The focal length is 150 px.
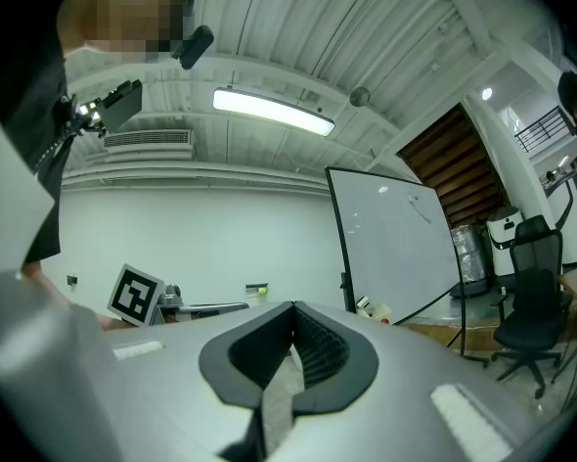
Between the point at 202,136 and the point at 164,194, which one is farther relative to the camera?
the point at 164,194

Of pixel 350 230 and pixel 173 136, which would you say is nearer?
pixel 350 230

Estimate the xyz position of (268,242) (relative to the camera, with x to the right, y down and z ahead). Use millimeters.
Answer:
(-296, 166, 2162)

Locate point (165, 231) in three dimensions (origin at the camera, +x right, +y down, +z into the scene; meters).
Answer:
(-1.728, 0.008, 1.752)

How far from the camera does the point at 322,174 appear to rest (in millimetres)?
2549

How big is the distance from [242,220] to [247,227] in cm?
13.8

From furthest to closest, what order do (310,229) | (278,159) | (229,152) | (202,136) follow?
(310,229) > (278,159) > (229,152) > (202,136)

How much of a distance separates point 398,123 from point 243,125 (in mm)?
2001

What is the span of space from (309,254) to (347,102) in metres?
2.038

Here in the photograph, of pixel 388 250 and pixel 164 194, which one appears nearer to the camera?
pixel 388 250

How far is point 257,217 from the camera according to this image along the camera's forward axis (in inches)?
88.26

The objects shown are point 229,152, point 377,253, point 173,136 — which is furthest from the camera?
point 229,152

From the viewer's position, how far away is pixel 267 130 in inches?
64.58

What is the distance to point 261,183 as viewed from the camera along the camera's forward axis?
237.7cm

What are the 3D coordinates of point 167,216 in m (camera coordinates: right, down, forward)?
(-1.762, -0.204, 1.821)

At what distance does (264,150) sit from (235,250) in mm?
1471

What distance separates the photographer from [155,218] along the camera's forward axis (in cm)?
175.1

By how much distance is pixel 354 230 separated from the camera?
2.214 ft

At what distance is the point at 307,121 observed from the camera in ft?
4.029

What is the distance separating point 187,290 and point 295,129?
2323 millimetres

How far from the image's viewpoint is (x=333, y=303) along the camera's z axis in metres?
2.138

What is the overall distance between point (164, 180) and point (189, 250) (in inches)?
46.63

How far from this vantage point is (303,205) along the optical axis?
2.585 m
